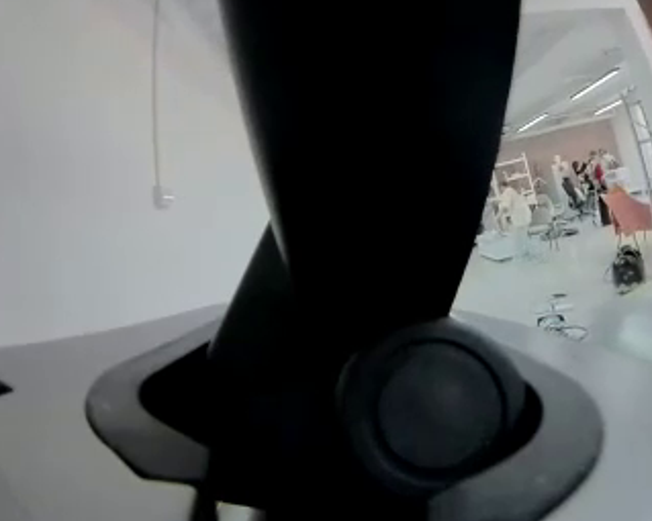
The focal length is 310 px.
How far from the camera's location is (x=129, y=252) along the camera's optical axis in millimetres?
1054

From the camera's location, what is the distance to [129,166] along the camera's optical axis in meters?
1.066

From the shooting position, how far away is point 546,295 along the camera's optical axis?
3.005 m

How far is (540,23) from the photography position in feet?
5.786

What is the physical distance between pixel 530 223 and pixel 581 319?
296.9 centimetres

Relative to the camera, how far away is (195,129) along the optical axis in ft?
5.202

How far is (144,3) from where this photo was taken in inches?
40.70

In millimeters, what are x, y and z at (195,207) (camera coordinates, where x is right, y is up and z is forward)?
(-684, 248, 1544)

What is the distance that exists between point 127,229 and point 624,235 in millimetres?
4773

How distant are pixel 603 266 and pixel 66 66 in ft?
15.666

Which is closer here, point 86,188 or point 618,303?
point 86,188

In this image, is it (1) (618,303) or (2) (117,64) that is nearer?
(2) (117,64)

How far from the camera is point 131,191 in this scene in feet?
3.527

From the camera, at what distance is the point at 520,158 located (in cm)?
441.2

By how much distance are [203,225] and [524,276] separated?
396.9 cm

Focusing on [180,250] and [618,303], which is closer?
[180,250]

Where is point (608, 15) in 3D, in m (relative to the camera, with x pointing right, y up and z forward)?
(2.638, 2.011, 1.538)
